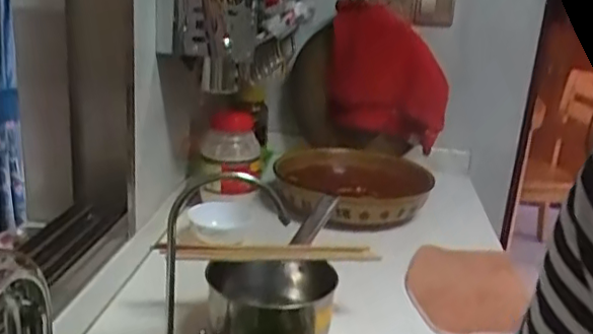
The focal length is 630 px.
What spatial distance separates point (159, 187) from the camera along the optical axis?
105.0 cm

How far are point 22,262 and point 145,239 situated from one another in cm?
64.1

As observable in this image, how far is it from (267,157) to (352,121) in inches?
8.15

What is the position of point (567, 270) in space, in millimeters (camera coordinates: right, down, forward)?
(127, 49, 298)

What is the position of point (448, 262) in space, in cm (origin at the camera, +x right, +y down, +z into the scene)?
(24.8, 15.6, 102.9)

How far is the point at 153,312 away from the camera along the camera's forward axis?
2.847 feet

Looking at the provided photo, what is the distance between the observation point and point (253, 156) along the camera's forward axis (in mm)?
1147

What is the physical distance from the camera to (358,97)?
4.455 feet

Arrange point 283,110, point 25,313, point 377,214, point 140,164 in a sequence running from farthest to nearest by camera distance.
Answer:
1. point 283,110
2. point 377,214
3. point 140,164
4. point 25,313

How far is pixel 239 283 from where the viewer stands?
0.787m

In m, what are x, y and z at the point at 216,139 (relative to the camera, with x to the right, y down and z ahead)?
(-0.141, -0.048, 1.101)

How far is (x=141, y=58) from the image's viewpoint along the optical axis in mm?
879

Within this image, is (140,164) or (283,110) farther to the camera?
(283,110)

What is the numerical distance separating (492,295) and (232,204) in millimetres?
452

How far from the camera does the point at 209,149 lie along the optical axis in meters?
1.088

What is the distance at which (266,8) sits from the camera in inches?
42.64

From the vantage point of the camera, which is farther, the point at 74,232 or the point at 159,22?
the point at 159,22

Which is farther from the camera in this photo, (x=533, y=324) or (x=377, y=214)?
(x=377, y=214)

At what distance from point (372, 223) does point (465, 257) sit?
17.8cm

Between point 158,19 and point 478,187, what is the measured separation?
854 millimetres

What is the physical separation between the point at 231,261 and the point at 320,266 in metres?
0.124

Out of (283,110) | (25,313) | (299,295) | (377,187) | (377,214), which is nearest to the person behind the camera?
(25,313)

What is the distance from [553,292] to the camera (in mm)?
309
